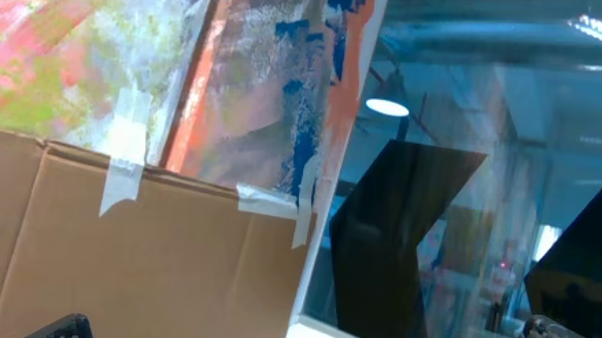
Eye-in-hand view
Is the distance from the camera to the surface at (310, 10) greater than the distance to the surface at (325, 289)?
No.
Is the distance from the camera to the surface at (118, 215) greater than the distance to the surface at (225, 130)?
No.
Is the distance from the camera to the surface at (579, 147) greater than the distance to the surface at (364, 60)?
No.
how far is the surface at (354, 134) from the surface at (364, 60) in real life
I get 17.0 cm.
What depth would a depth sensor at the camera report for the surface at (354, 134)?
102.0 cm from the camera.
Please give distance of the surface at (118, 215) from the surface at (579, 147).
roughly 76.8 cm
